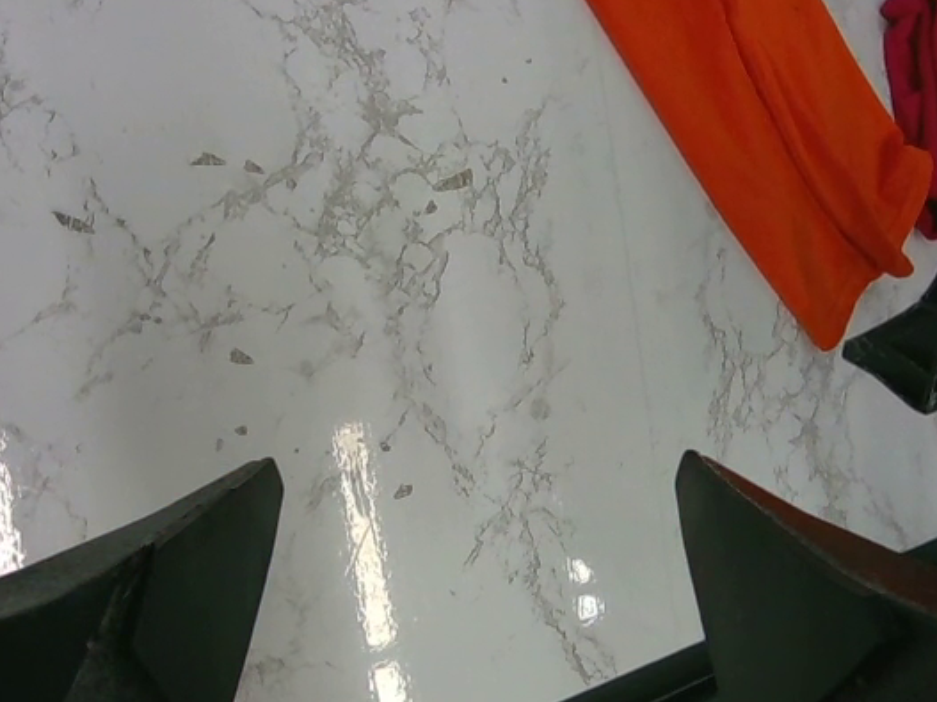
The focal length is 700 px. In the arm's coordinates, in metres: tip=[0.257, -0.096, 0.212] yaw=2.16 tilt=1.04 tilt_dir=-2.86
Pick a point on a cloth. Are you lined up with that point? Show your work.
Cloth: at (728, 39)
Going straight down, the gripper lands at: (281, 455)
Gap right in the image ≈ 0.277 m
Gap up in the image ≈ 0.268 m
Image right, in the arm's axes = (cos(yaw), sin(yaw)) = (cos(2.16), sin(2.16)) = (-0.556, 0.831)
Image up, in the arm's axes = (-sin(yaw), cos(yaw)) = (-0.831, -0.556)
Move = gap right × image right + gap up × image up = 0.277 × (-0.556, 0.831) + 0.268 × (-0.831, -0.556) = (-0.377, 0.081) m
New position = tip + move = (0.257, -0.096) + (-0.377, 0.081) = (-0.120, -0.015) m
Length of the move = √((-0.377)² + 0.081²) = 0.386 m
Lined up (within 0.02 m)? 0.386 ≥ 0.02, so no
